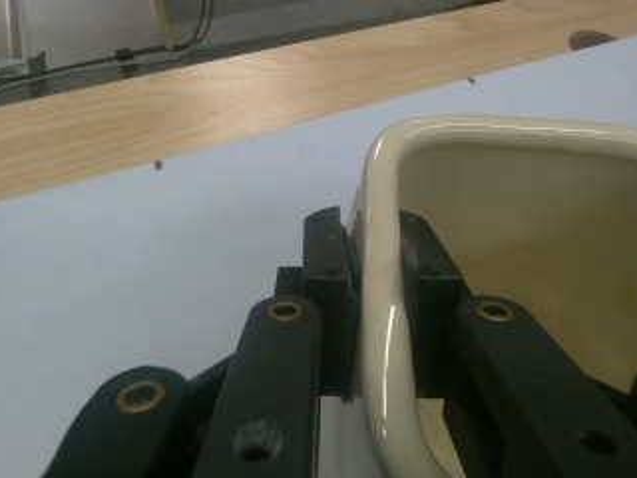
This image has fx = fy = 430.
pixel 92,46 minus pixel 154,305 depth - 127.3 cm
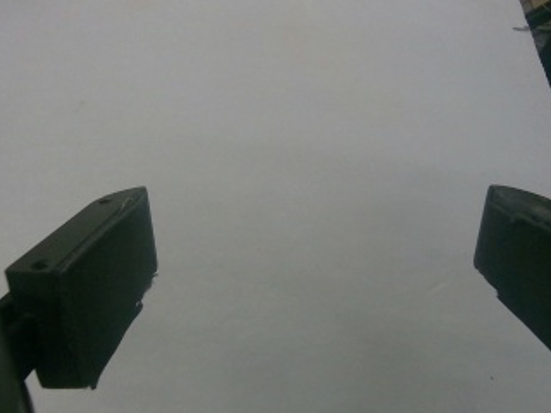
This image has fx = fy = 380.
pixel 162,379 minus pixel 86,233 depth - 4.9 cm
